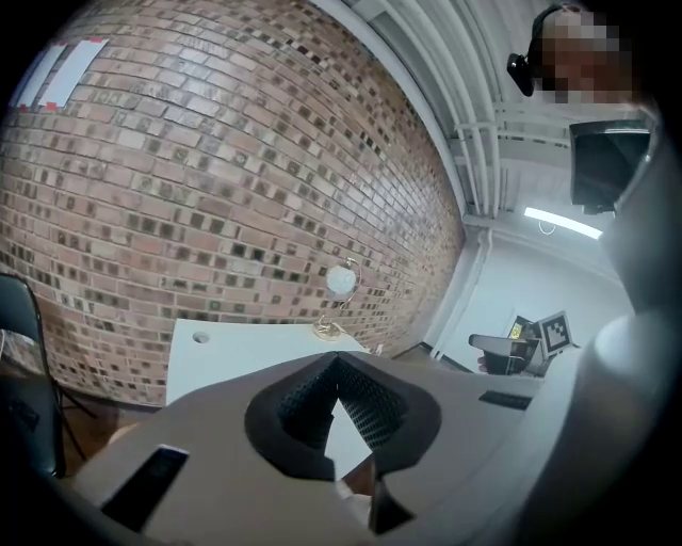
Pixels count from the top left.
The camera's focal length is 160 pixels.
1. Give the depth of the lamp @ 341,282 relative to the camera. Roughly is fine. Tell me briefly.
Along the camera's viewing axis, the lamp @ 341,282 is 28 inches out.
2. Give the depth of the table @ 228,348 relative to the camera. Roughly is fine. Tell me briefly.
Along the camera's viewing axis, the table @ 228,348 is 17 inches out.
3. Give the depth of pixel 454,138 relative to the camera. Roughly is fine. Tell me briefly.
Along the camera's viewing axis, pixel 454,138 is 53 inches out.
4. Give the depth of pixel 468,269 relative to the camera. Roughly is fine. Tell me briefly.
Along the camera's viewing axis, pixel 468,269 is 109 inches out.
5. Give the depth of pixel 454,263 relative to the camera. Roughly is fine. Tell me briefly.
Along the camera's viewing axis, pixel 454,263 is 105 inches out.
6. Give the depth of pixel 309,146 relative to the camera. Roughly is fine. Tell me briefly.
Along the camera's viewing axis, pixel 309,146 is 22 inches out.
